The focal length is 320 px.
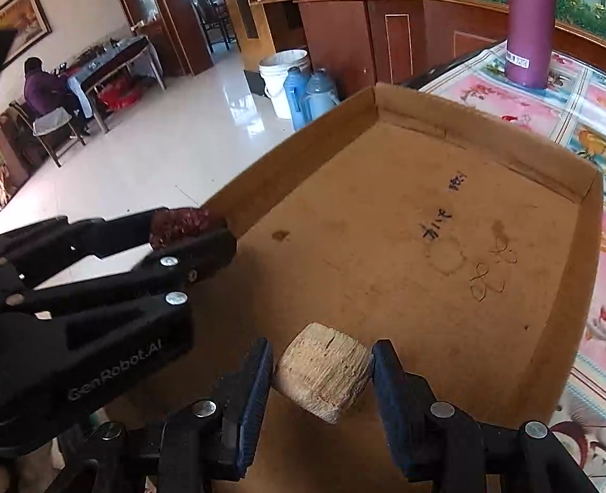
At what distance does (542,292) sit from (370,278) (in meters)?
0.103

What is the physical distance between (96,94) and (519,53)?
3901 millimetres

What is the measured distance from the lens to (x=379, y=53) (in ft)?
4.013

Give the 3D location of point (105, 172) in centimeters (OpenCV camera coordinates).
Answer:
(-152.8, -58.9, 211.0)

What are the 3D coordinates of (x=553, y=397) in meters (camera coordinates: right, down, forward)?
(0.097, 0.058, 0.086)

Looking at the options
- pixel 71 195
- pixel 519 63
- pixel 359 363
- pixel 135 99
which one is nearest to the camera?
pixel 359 363

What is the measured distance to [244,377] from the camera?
0.300 feet

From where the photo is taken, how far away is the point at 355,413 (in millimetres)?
132

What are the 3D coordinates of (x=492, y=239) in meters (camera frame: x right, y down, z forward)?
(0.116, -0.006, 0.173)

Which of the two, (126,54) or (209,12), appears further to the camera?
(209,12)

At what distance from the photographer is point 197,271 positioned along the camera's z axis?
0.134 meters

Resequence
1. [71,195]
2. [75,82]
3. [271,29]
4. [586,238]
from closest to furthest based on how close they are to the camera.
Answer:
[586,238]
[271,29]
[71,195]
[75,82]

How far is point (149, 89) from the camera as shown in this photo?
10.749 ft

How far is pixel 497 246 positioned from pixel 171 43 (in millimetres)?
3826

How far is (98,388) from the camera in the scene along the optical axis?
70 millimetres

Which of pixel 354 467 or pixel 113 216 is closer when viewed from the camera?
pixel 354 467

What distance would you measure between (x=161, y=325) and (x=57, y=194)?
304.3cm

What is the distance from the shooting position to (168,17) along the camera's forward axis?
2.533 m

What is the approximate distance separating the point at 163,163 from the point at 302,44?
116.9cm

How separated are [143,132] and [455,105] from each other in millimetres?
2747

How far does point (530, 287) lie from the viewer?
0.149 metres

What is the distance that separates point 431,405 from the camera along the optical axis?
74 mm

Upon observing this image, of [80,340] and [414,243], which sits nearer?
[80,340]
